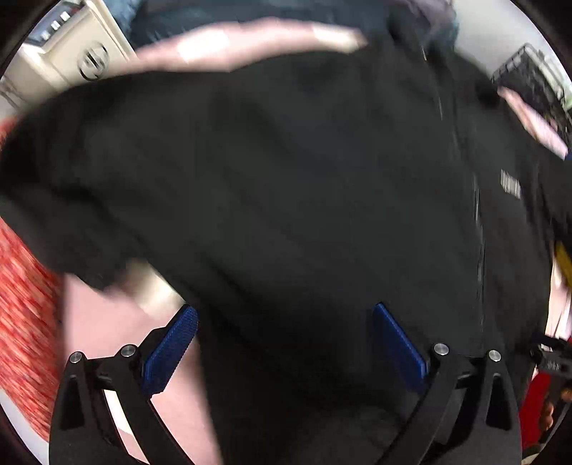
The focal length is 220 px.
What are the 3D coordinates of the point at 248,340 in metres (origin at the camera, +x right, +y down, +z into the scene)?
(-0.027, 0.074, 0.150)

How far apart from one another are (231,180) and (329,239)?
0.084 meters

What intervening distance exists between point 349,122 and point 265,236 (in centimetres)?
12.6

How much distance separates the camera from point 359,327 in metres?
0.152

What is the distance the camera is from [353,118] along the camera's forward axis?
0.562 feet

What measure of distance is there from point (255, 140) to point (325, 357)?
7.00 inches

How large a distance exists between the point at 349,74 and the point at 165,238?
0.231 metres

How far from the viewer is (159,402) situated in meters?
0.142

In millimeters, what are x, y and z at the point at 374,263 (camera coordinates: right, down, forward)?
(68, 17, 159)

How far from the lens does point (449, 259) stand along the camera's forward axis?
163 millimetres

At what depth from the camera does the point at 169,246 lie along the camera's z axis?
142 millimetres

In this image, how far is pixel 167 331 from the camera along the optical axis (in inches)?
3.23

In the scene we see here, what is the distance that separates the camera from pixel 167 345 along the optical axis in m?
0.077

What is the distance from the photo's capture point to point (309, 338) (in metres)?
0.149

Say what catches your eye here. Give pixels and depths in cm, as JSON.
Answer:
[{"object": "black zip-front jacket", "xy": [304, 178], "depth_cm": 16.1}]
